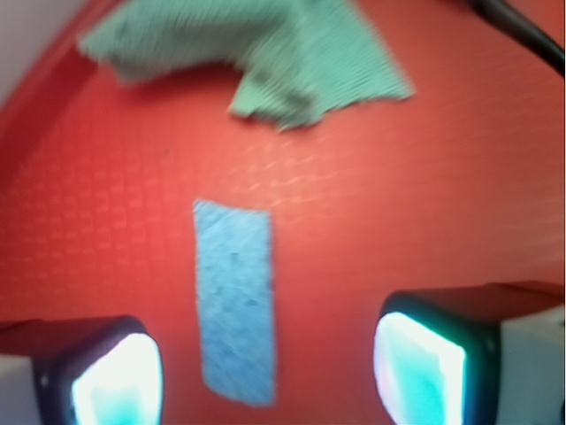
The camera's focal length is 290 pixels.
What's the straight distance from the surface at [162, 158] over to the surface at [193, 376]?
0.090 metres.
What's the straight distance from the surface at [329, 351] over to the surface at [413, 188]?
0.073 metres.
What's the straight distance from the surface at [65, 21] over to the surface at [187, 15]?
0.082 metres.
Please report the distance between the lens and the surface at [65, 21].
0.122 metres.
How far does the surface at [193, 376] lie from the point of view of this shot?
0.113 metres.
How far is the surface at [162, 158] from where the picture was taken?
0.121 metres.
